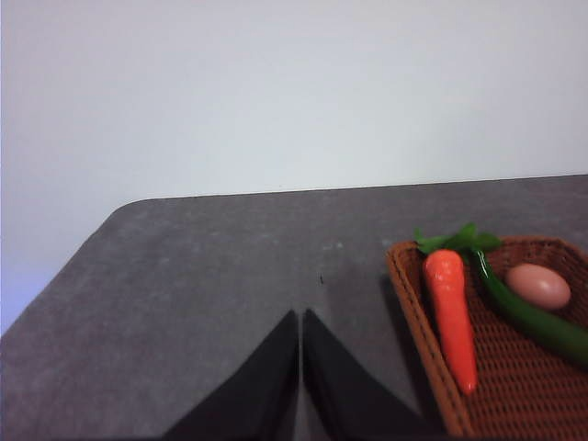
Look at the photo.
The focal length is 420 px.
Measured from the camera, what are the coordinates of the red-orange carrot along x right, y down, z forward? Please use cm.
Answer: (13.8, 4.2, 40.4)
